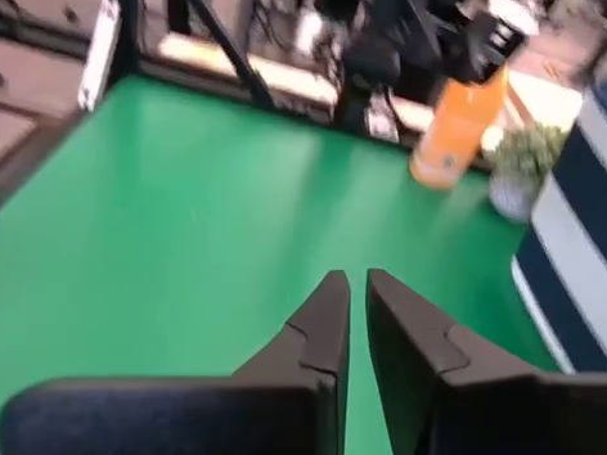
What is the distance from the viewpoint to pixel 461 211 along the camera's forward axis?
2.017ft

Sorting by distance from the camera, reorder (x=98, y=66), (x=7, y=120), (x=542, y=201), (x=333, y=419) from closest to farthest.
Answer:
1. (x=333, y=419)
2. (x=542, y=201)
3. (x=98, y=66)
4. (x=7, y=120)

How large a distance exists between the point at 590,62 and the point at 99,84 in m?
4.94

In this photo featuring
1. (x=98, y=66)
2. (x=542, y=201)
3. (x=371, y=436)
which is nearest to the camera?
(x=371, y=436)

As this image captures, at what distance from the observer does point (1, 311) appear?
1.130 ft

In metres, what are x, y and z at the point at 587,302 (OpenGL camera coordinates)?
(0.271, -0.072, -0.392)

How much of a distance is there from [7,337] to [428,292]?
1.335 ft

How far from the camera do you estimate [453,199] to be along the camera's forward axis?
0.63 m

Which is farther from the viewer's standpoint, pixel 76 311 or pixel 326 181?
pixel 326 181

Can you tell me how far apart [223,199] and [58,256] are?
0.18 metres

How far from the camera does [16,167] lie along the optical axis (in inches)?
17.95

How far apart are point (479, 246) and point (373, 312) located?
1.700 ft

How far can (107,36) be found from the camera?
22.49 inches

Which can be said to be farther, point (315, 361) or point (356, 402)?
point (356, 402)

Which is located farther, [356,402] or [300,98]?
[300,98]

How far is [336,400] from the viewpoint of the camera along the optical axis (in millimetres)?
63

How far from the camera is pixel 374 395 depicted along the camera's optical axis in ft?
1.23

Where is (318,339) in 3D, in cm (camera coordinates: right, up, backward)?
(0.2, -1.8, -6.9)

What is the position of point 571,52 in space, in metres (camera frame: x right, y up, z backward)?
(2.842, 1.859, -4.313)

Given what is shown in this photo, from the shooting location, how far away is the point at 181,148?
553mm

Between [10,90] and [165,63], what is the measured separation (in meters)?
1.61

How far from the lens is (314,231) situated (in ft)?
1.66

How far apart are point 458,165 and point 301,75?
1.100 ft
